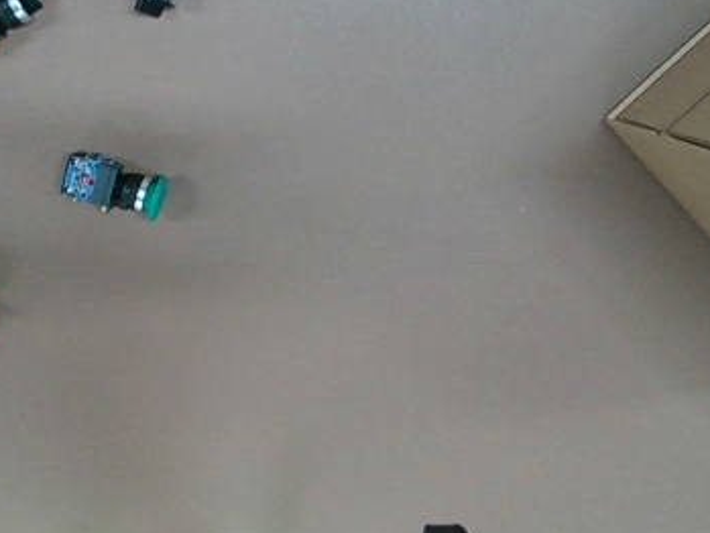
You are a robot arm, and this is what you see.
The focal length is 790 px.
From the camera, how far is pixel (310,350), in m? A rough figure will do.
About 0.69 m from the camera.
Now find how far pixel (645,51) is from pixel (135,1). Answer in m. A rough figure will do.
The distance is about 0.39 m.
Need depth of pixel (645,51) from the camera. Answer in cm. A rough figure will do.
63 cm.
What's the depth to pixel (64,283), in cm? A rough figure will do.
Roughly 64 cm from the viewpoint.
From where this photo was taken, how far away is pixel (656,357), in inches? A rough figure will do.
I'd say 28 in.
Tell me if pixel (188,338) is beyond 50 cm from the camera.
yep
